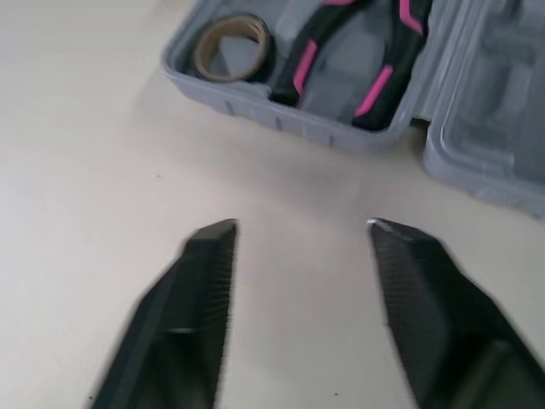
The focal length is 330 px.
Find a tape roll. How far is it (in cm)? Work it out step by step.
Position in the image: (247, 25)
Endpoints: (194, 48), (273, 48)
Size in pixels = 273 − 194 = 79 px
Real size ≈ 4.0 cm
Distance = focal length × real size ÷ size in pixels = 330 × 4.0 ÷ 79 = 16.7 cm
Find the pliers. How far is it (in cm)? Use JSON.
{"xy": [373, 115], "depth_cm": 14.1}
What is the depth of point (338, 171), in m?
0.149
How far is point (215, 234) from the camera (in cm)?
8.8
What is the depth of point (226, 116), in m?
0.165
